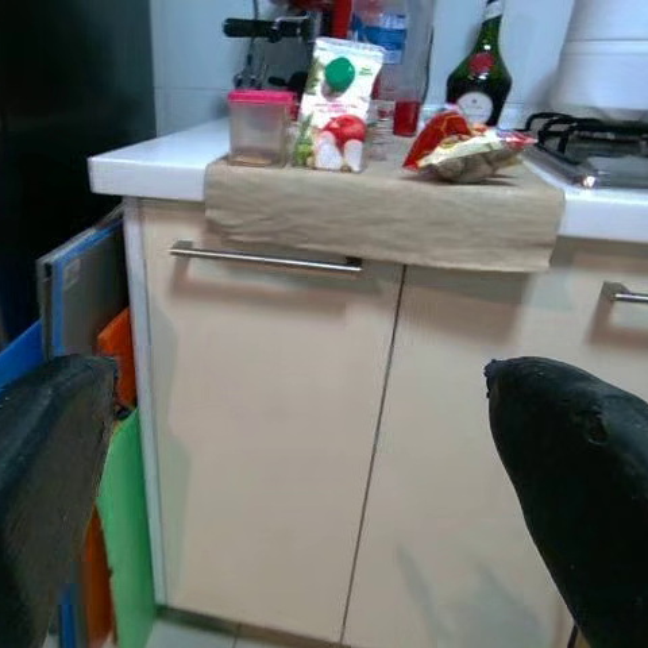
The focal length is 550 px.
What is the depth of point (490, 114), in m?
0.832
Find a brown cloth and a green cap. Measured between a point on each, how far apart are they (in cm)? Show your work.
Brown cloth: pixel (388, 211), depth ≈ 52.3 cm
Green cap: pixel (339, 73), depth ≈ 51.2 cm
Offset in the image plane ≈ 13.7 cm
Depth offset = 52.3 - 51.2 = 1.1 cm
Distance = √(offset in the image plane² + depth offset²) = √(13.7² + 1.1²) = 13.7 cm
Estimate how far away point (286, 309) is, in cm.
61.3
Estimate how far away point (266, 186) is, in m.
0.544
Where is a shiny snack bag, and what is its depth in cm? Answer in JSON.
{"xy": [459, 146], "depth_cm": 48.0}
